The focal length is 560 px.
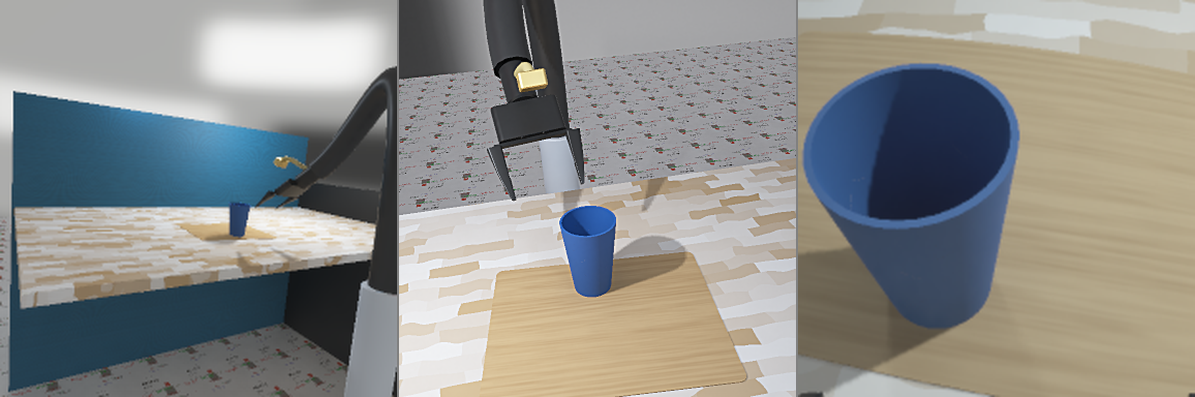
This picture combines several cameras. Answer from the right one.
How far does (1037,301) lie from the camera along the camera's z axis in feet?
0.918

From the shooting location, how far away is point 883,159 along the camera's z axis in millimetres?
243

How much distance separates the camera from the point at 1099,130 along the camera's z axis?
0.346 metres

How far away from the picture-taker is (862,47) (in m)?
0.397

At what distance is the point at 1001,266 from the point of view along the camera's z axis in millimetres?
291

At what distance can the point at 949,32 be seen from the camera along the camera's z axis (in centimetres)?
40.7
